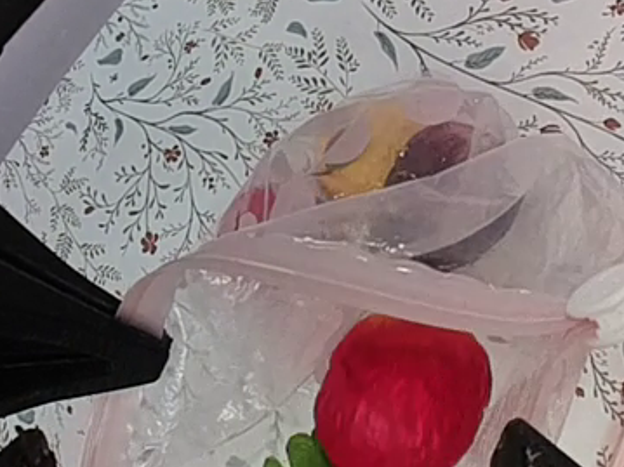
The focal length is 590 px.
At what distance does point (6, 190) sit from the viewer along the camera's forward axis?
547mm

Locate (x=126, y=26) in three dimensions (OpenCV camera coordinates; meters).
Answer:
(-0.186, -0.206, 0.549)

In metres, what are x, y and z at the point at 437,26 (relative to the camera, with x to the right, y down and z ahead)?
(0.094, -0.150, 0.412)

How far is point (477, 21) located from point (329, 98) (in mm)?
124

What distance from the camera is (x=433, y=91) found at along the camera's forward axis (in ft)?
1.254

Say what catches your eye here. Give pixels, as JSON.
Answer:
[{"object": "zipper", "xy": [402, 285]}]

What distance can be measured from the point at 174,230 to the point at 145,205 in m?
0.040

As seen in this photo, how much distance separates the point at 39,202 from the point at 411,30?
0.370 metres

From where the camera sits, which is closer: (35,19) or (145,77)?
(145,77)

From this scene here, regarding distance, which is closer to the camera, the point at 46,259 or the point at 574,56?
the point at 46,259

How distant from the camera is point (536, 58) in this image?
0.376 m

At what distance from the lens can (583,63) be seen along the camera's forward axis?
14.26 inches

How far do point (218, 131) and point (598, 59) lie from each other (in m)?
0.292

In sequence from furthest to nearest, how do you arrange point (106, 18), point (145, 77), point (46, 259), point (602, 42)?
1. point (106, 18)
2. point (145, 77)
3. point (602, 42)
4. point (46, 259)

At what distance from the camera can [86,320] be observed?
0.463ft

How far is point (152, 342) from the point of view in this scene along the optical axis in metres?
0.157

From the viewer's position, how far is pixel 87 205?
494 millimetres

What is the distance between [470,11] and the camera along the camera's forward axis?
0.406 meters
